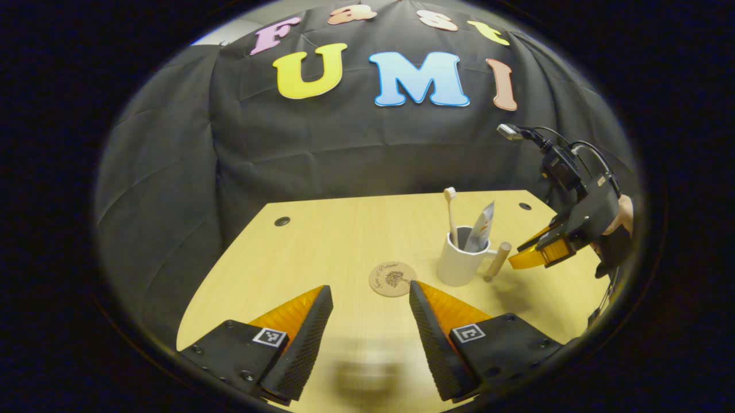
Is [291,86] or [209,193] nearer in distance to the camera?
[291,86]

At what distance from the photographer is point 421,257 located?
37.7 centimetres

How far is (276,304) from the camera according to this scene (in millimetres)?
275

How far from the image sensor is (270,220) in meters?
0.572

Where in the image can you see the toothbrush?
(450, 215)

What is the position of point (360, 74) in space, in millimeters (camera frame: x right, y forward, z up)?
(-24, 568, 642)

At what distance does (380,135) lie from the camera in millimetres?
686

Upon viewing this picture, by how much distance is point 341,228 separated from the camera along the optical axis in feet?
1.662

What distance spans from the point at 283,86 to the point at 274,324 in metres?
0.897

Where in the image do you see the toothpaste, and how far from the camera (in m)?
(480, 226), 0.247 m

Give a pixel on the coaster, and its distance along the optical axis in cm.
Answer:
(393,279), 32.9 cm

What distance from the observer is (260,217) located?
1.949ft

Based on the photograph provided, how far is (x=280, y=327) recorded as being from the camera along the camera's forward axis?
7.2cm

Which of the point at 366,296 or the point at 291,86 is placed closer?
the point at 366,296

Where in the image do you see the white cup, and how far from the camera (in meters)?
(457, 265), 0.274 meters

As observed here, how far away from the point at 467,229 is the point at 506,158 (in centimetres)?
68.8

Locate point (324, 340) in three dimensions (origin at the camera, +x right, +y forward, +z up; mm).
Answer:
(-66, 213, -233)

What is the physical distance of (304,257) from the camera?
40.3 cm

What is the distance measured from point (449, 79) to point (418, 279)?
86.0 cm

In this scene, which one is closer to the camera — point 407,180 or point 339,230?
point 339,230

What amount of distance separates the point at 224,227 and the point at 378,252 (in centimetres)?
93.6
